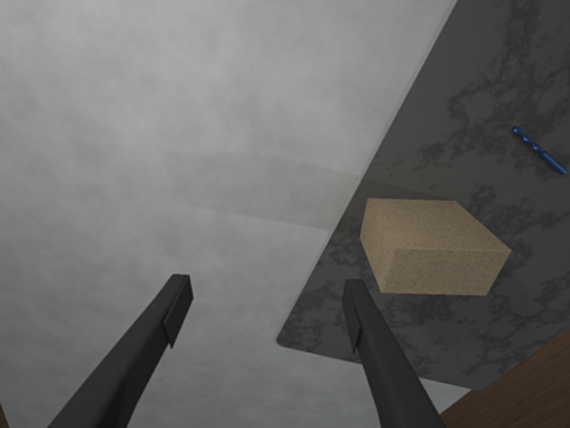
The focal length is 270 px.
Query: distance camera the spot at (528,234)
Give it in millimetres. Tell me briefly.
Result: The depth of the spot at (528,234) is 328 mm.
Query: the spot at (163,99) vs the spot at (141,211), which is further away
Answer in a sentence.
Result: Of the spot at (163,99) and the spot at (141,211), the one with the larger depth is the spot at (141,211).
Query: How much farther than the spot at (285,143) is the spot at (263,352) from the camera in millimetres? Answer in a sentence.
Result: Compared with the spot at (285,143), the spot at (263,352) is farther from the lens by 179 mm.
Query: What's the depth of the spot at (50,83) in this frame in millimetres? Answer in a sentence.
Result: Relative to the camera, the spot at (50,83) sits at a depth of 251 mm.
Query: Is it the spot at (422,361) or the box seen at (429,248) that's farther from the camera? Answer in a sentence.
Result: Of the pair the spot at (422,361) and the box seen at (429,248), the one farther out is the spot at (422,361).
